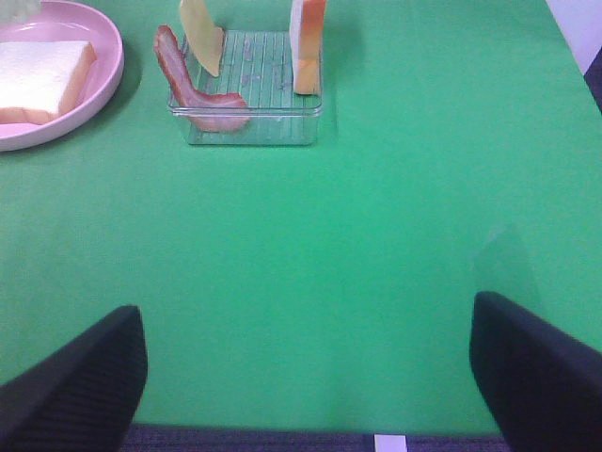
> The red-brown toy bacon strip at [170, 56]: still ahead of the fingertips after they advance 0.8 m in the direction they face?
No.
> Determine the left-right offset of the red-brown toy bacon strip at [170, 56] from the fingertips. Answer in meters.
0.104 m left.
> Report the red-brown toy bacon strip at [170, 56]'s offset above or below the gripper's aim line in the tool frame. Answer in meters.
0.050 m up.
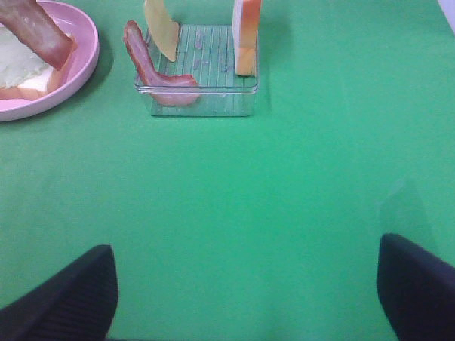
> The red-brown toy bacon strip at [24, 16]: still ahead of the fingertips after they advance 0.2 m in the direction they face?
Yes.
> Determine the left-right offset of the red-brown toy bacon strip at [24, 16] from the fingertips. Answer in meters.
0.232 m left.
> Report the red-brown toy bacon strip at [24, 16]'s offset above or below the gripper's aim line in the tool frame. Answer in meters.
0.078 m up.
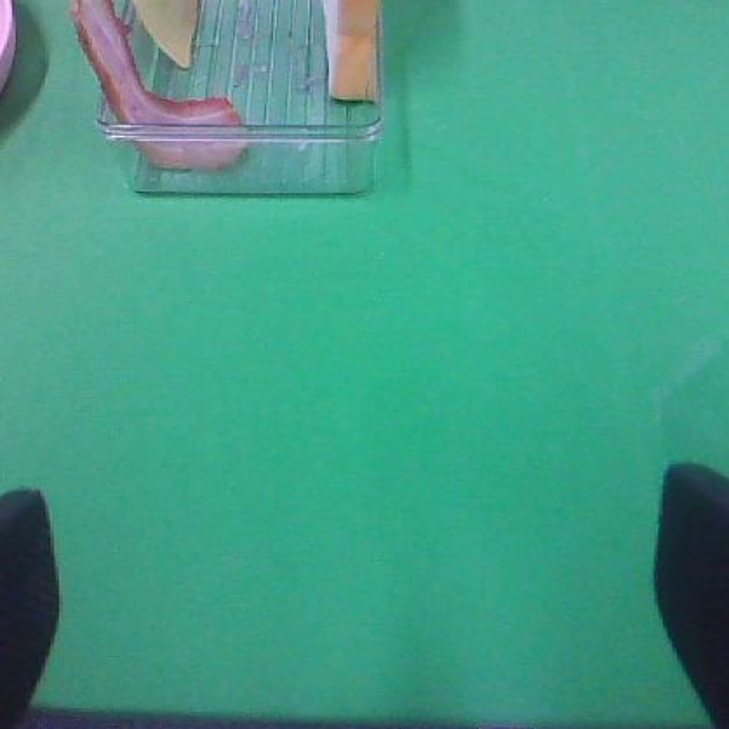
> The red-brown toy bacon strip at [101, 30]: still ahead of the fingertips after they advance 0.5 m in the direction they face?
No.
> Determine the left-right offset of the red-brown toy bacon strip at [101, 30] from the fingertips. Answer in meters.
0.104 m left.
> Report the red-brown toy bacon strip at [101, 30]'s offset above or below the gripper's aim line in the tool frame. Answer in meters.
0.050 m up.
